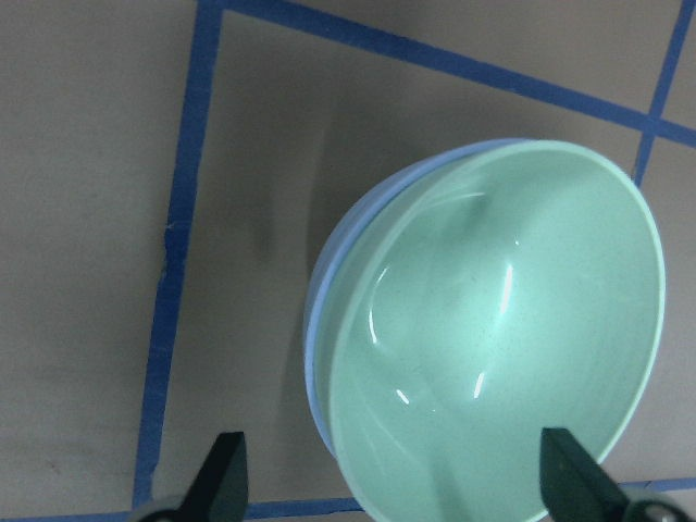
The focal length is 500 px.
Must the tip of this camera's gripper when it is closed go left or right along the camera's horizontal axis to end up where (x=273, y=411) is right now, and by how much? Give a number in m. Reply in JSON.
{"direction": "left", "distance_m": 0.051}

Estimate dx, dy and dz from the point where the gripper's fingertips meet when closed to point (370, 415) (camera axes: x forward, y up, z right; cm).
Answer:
(6.9, -1.2, -0.4)

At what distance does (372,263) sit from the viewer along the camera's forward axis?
15.6cm

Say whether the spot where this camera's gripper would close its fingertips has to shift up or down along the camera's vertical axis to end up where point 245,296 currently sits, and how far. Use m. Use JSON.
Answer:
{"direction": "up", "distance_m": 0.042}

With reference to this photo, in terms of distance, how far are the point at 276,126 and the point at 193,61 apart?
41 millimetres

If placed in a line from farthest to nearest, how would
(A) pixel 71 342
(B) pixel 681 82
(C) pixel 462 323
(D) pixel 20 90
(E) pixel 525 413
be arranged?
(B) pixel 681 82, (C) pixel 462 323, (E) pixel 525 413, (A) pixel 71 342, (D) pixel 20 90

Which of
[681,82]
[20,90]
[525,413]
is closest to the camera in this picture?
[20,90]

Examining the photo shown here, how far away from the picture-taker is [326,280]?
0.553 ft

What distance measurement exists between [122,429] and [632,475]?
339 millimetres

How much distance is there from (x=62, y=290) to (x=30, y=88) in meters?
0.079

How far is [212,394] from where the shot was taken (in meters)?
0.238

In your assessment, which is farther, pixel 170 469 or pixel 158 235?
pixel 170 469

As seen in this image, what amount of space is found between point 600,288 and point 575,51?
0.123 m

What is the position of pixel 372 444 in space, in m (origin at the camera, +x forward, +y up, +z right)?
(0.215, -0.077, 0.009)

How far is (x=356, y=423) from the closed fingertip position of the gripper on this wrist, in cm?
5.9

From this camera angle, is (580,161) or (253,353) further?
(253,353)

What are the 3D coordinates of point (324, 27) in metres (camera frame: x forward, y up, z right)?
(0.212, 0.099, -0.011)

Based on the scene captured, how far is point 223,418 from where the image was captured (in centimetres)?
24.3

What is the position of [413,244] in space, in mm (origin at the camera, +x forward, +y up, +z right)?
(240, 9, 30)

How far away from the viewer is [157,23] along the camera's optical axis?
0.632ft

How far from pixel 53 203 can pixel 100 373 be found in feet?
0.246

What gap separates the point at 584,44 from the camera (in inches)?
10.09

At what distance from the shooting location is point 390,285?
24.4 centimetres

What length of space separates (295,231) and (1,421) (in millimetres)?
147

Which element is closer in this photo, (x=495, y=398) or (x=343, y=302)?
(x=343, y=302)

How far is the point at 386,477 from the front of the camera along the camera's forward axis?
204 mm

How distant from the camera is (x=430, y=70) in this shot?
232 millimetres
